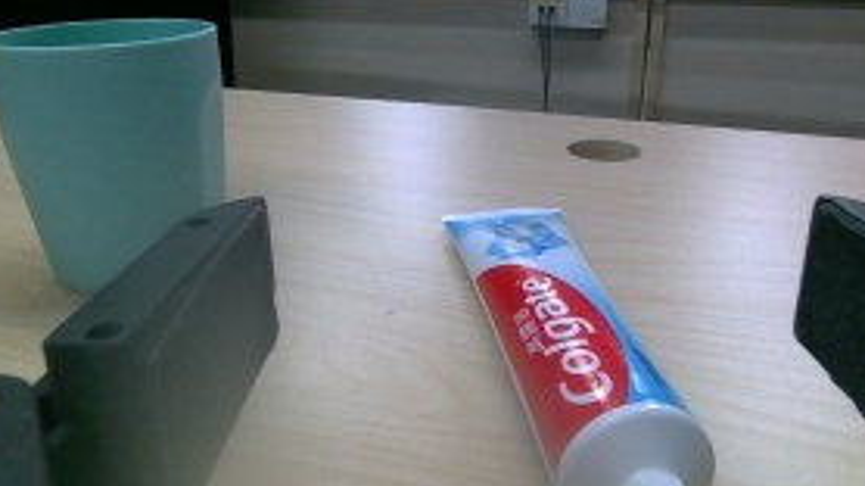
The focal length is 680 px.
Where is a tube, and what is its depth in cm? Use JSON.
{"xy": [617, 431], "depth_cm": 14.9}
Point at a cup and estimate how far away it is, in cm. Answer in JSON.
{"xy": [107, 88], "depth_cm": 23.7}
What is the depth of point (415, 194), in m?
0.378
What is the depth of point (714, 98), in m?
1.437
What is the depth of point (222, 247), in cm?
8.0
